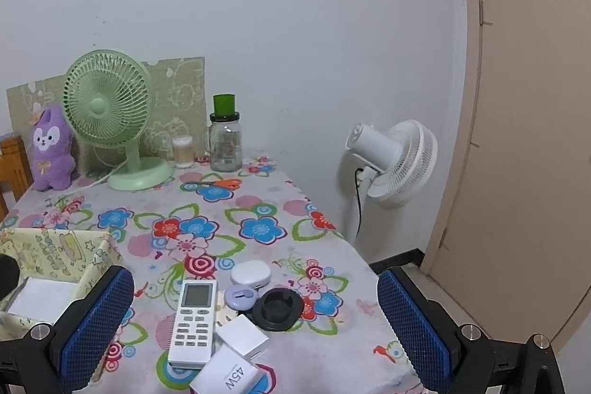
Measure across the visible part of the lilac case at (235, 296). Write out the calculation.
Physical span ≈ 3.9 cm
Edges: (224, 295), (256, 300)
Span in the image = sqrt((256 - 224)^2 + (300 - 295)^2) = 32 px
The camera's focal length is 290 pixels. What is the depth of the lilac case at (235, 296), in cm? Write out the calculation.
Depth = focal length * physical span / span in the image = 290 * 3.9 / 32 = 35.3 cm
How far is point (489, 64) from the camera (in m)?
0.806
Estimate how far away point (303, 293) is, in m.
0.368
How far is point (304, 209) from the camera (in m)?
0.569
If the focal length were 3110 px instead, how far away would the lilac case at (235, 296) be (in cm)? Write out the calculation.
Depth = focal length * physical span / span in the image = 3110 * 3.9 / 32 = 379.0 cm
